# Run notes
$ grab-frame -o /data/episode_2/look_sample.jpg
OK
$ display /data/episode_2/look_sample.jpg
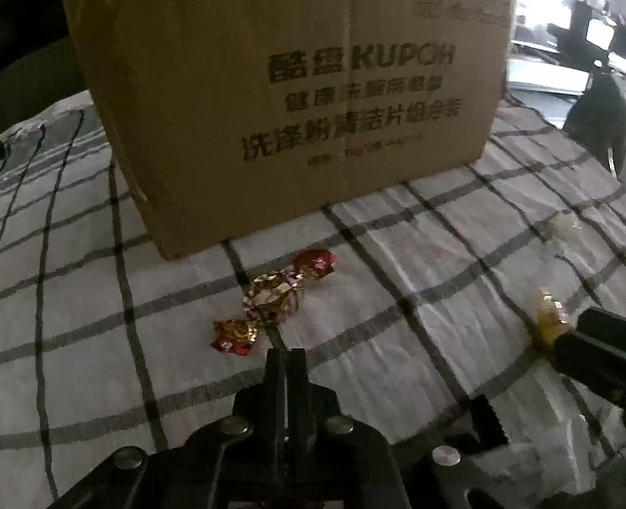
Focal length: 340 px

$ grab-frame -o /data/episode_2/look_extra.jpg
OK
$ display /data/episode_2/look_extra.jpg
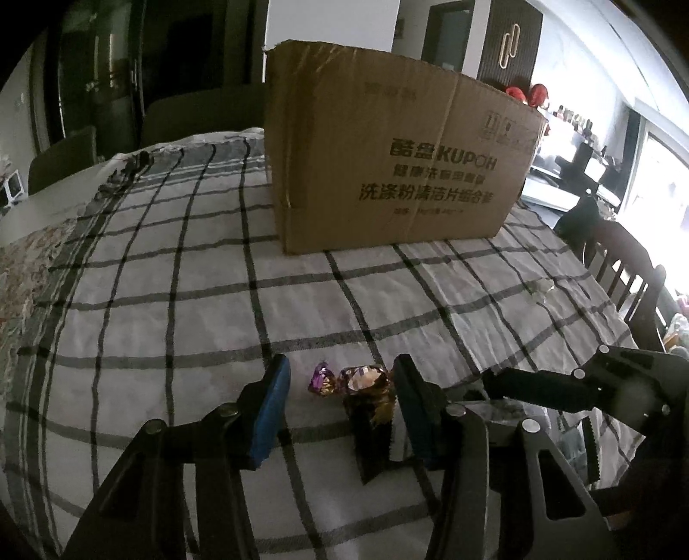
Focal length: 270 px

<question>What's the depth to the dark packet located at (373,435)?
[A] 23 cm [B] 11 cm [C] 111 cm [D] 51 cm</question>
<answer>B</answer>
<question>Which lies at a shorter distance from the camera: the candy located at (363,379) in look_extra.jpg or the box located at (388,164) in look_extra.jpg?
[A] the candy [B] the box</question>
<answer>A</answer>
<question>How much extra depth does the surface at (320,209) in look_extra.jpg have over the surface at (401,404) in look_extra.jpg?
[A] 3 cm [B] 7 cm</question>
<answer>B</answer>
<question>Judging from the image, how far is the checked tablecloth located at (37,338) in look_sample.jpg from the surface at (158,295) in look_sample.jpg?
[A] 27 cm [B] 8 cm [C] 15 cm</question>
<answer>B</answer>
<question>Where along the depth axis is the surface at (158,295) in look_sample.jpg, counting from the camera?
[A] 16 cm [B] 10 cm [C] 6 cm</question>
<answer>A</answer>
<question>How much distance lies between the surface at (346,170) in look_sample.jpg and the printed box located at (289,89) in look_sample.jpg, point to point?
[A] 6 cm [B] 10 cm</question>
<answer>A</answer>
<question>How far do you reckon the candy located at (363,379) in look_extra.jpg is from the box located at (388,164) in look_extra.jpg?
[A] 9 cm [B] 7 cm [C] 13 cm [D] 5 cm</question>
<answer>C</answer>
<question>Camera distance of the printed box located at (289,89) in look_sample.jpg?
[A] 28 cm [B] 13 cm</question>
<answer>B</answer>
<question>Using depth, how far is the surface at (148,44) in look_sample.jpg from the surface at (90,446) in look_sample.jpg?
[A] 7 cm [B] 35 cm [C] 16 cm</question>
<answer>C</answer>
